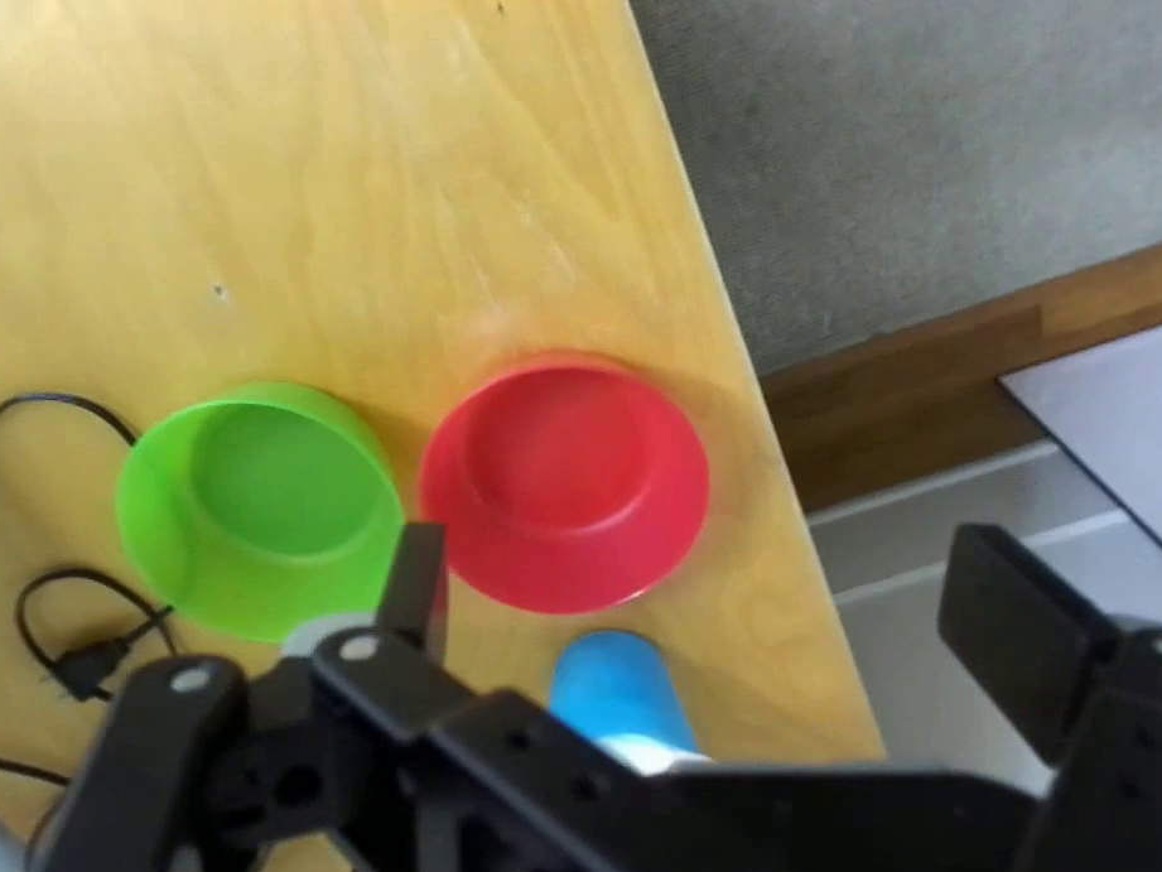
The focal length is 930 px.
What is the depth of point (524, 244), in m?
0.38
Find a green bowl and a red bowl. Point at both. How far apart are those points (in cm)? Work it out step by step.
Green bowl: at (260, 509), depth ≈ 43.4 cm
Red bowl: at (563, 465), depth ≈ 41.9 cm
Difference in the image plane ≈ 14.3 cm
Depth difference = 43.4 - 41.9 = 1.5 cm
Straight-line distance = sqrt(difference in the image plane^2 + depth difference^2) = sqrt(14.3^2 + 1.5^2) = 14.4 cm
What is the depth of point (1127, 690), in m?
0.10
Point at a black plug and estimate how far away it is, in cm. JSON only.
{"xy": [91, 660], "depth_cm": 45.6}
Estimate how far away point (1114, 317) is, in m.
1.18
